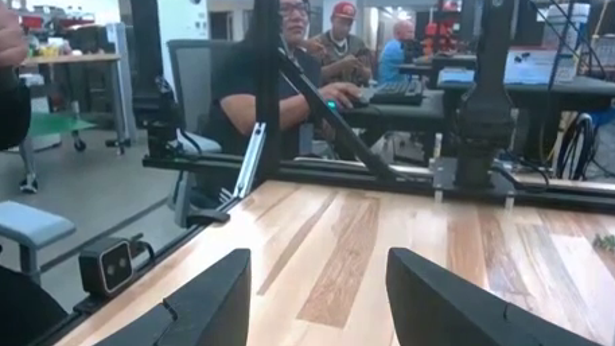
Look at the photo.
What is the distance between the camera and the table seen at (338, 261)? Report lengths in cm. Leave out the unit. 50.9
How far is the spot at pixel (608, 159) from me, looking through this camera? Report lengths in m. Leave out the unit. 3.292
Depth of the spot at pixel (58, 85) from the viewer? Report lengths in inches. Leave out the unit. 133.5
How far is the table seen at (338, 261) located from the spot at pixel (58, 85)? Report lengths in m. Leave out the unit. 3.615
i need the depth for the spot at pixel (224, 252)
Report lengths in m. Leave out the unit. 0.522
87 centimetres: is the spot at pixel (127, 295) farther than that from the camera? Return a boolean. false
